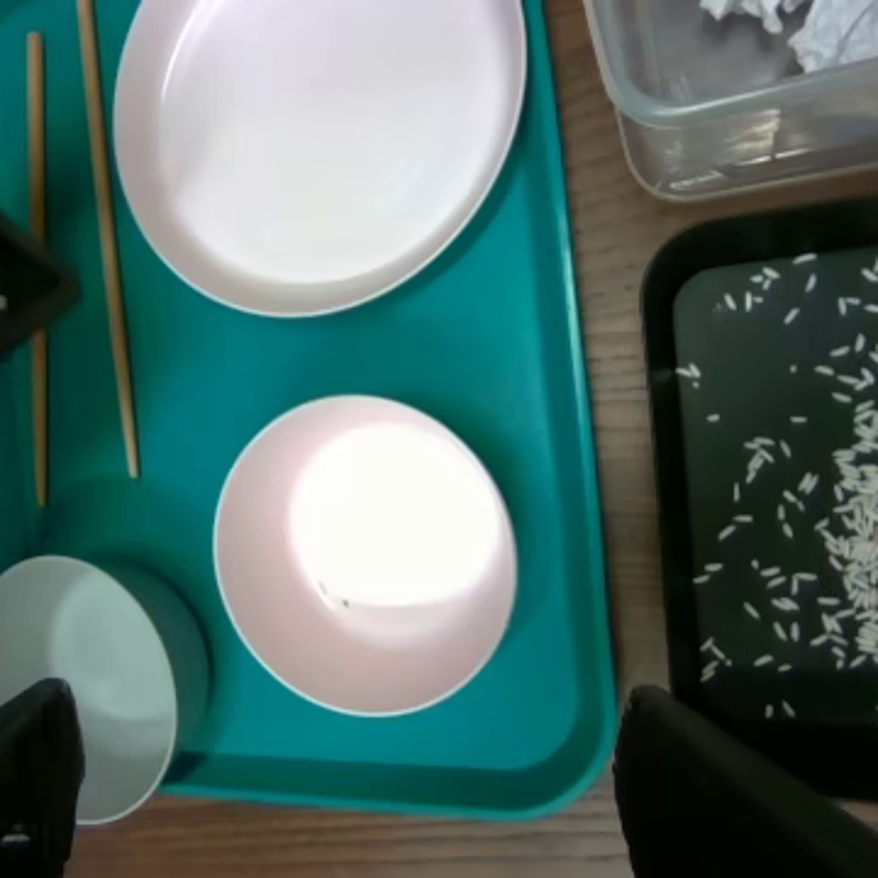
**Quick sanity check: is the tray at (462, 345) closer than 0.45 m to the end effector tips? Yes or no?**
Yes

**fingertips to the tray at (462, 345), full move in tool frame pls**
Right by 0.047 m; down by 0.029 m; forward by 0.239 m

